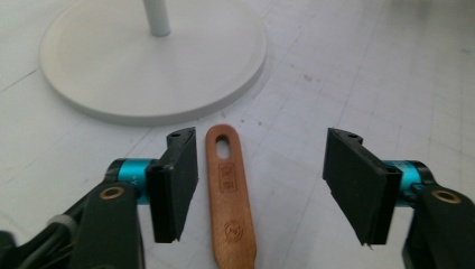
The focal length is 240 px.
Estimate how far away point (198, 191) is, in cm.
16.1
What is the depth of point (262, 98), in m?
0.212
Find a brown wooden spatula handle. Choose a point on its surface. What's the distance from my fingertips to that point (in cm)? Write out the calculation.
Where the fingertips would meet: at (258, 150), depth ≈ 11.4 cm
Brown wooden spatula handle: at (231, 218), depth ≈ 14.7 cm
Forward = object depth − fingertip depth = 14.7 − 11.4 = 3.3 cm
Right of the fingertips ≈ -1.3 cm
Down from the fingertips ≈ 4.3 cm
Straight-line distance = √(forward² + right² + down²) = √(3.3² + (-1.3)² + 4.3²) = 5.6 cm
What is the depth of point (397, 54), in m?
0.261
